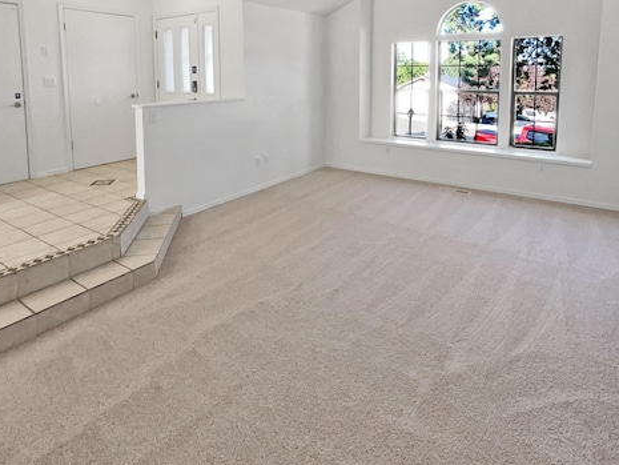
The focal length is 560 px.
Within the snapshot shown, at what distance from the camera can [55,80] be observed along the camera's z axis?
6473 millimetres

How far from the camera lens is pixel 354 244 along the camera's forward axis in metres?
5.01

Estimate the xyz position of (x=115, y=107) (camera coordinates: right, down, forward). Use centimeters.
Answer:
(-255, -163, 728)

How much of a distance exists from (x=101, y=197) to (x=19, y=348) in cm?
256

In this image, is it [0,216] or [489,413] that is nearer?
[489,413]

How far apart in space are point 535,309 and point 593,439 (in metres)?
1.39

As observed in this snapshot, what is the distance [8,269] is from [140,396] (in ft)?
4.64

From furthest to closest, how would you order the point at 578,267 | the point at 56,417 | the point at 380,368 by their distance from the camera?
the point at 578,267
the point at 380,368
the point at 56,417

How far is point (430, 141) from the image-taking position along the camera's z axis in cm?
799

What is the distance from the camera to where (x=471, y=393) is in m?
2.69

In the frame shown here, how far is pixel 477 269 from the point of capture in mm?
4407

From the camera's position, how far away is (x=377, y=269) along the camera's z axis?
14.4 ft

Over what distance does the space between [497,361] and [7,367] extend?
103 inches

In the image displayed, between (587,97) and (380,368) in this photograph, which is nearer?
(380,368)

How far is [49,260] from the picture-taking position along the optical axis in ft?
11.7

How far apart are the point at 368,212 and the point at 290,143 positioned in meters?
2.18

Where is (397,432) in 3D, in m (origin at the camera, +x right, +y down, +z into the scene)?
(0.38, 0.86, 2.38)

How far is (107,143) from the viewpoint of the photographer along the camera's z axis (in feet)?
23.7

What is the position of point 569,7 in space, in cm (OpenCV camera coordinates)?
(290, -251, 659)

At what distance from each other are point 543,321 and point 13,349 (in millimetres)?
3152

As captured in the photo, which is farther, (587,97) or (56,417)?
(587,97)

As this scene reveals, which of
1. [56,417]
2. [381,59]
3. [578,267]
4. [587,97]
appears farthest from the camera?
[381,59]

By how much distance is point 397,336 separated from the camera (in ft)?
10.8
